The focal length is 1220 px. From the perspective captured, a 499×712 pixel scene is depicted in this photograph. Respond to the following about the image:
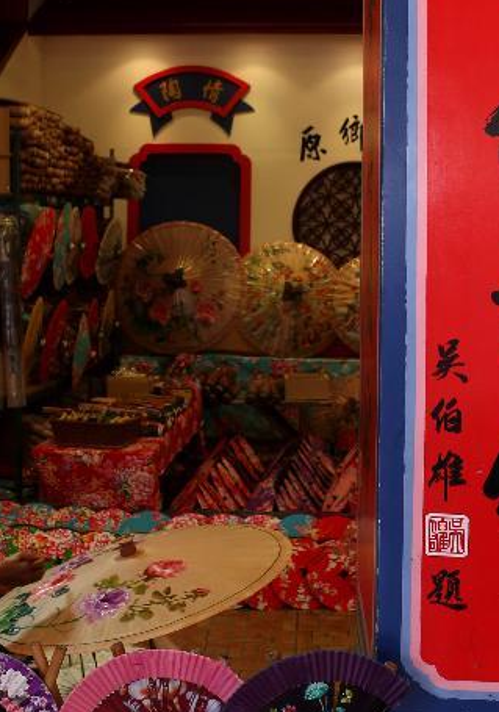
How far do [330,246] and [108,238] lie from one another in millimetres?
1948

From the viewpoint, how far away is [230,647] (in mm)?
4957

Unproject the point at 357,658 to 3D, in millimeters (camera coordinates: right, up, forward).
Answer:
(186, -523, 2154)

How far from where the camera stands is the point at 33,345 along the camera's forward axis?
23.0 ft

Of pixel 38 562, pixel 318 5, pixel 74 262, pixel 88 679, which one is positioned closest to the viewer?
pixel 88 679

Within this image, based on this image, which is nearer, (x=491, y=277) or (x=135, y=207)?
(x=491, y=277)

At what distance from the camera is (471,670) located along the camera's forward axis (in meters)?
2.27

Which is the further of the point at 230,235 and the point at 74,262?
the point at 230,235

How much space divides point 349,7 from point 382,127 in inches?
309

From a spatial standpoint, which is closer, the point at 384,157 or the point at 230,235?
the point at 384,157

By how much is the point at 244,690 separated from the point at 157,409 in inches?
226

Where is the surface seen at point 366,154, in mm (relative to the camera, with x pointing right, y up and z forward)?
(260, 449, 2698)

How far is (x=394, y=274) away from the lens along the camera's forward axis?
2.23 metres

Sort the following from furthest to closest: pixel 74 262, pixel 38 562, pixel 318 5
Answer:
pixel 318 5
pixel 74 262
pixel 38 562

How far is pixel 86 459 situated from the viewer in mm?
6813

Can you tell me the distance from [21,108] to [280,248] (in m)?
3.35

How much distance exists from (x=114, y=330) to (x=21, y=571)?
6.39 m

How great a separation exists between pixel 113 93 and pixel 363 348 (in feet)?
25.0

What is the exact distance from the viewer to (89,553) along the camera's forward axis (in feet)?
8.72

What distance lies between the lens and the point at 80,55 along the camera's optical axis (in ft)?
32.4

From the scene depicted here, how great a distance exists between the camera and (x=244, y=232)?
9.96 meters

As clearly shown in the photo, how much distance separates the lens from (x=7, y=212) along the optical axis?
21.7 ft

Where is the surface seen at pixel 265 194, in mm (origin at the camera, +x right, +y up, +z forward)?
(128, 1327, 9965)
